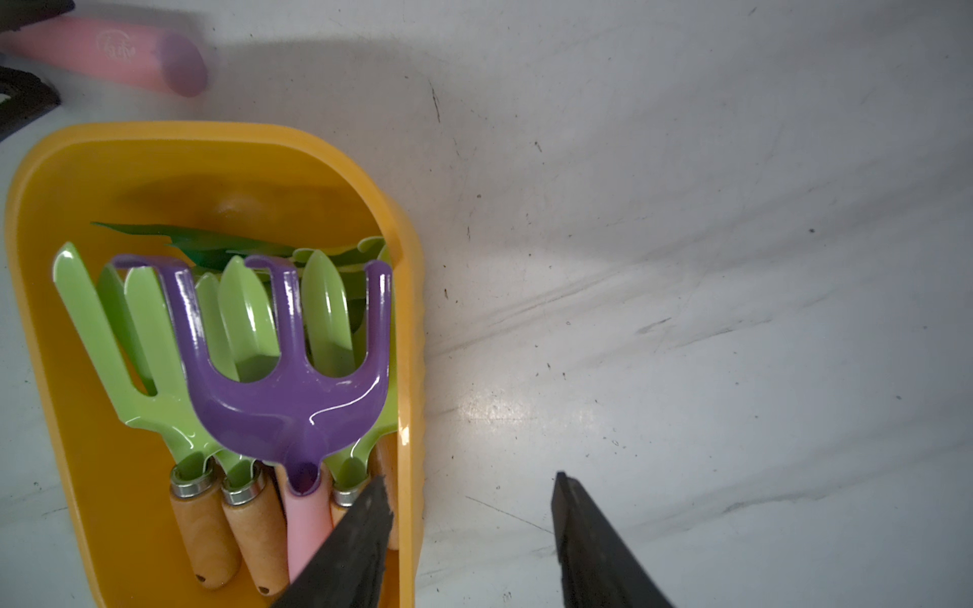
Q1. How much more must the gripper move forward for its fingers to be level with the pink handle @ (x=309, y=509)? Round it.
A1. 0.03m

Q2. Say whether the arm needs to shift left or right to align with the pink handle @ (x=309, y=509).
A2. Left

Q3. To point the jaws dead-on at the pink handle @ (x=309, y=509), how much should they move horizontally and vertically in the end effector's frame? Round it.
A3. Left by 0.07m, then down by 0.05m

